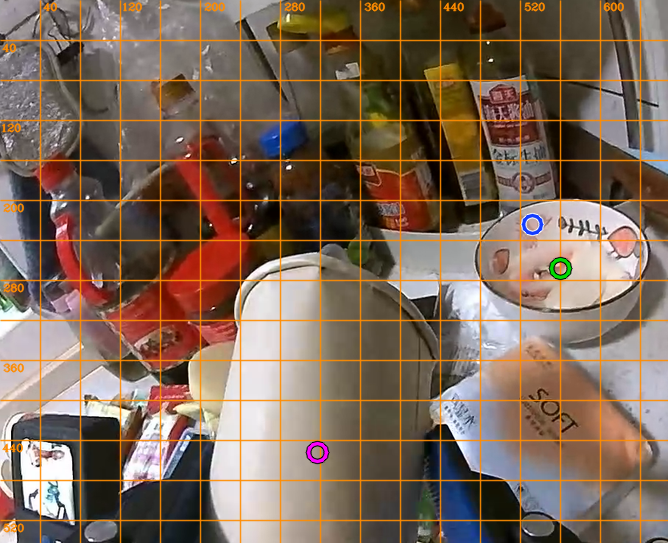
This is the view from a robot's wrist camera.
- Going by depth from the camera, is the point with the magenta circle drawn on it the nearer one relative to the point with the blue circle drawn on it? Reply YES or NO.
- YES.
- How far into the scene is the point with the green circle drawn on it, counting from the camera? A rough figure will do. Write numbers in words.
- Thirty-three centimetres.
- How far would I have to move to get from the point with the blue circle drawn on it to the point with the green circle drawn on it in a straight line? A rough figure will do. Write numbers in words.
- Four centimetres.
